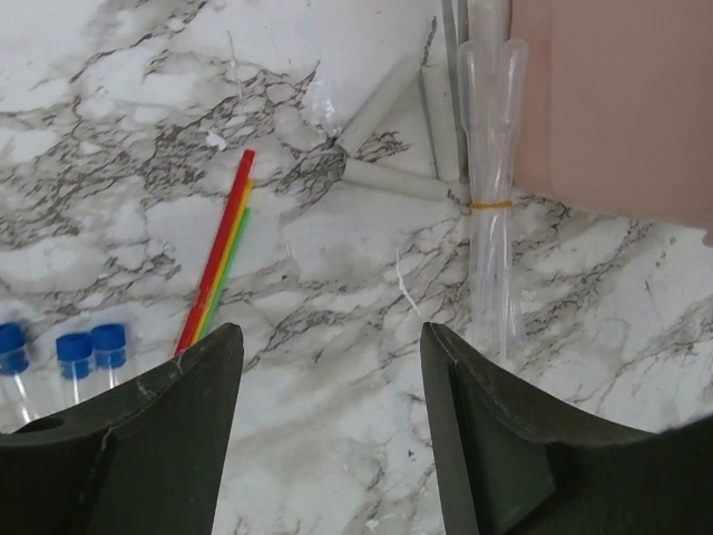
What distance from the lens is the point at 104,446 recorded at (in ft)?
0.205

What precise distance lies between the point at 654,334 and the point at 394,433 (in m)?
0.201

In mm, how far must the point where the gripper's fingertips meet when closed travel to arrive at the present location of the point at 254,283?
87

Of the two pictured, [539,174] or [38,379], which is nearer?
[38,379]

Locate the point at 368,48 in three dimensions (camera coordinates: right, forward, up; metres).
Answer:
(0.005, 0.224, 0.101)

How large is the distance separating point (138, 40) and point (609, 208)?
201mm

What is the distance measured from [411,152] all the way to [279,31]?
3.23 inches

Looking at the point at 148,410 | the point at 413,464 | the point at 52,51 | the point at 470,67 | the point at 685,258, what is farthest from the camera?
the point at 685,258

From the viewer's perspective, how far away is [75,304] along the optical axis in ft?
0.651

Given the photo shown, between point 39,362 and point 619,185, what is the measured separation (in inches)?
9.51

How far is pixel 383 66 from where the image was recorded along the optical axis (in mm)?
228

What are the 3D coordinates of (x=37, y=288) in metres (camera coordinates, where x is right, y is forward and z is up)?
(-0.128, 0.193, -0.008)

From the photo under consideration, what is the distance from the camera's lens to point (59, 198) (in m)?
0.190

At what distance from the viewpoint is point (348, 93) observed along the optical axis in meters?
0.225

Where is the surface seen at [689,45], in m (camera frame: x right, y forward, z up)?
(0.102, 0.146, 0.068)

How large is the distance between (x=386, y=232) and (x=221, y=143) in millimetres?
89

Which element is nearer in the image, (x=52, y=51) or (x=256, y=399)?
(x=52, y=51)

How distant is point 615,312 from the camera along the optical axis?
31.3cm

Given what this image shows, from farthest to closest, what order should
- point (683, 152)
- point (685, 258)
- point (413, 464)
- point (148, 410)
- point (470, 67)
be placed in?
point (685, 258) > point (413, 464) > point (470, 67) > point (683, 152) > point (148, 410)

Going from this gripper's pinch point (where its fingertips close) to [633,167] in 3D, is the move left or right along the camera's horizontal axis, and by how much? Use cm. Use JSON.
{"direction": "right", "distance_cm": 10.7}

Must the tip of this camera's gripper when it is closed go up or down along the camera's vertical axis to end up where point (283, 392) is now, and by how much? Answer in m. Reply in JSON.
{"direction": "down", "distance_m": 0.042}

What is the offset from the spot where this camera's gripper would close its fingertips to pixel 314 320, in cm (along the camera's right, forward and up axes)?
(-1.4, 8.9, -0.6)

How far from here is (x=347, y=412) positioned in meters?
0.254

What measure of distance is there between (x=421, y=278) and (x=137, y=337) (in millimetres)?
140

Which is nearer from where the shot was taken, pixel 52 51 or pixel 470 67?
pixel 52 51

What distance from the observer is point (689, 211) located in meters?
0.153

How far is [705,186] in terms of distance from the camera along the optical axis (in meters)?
0.145
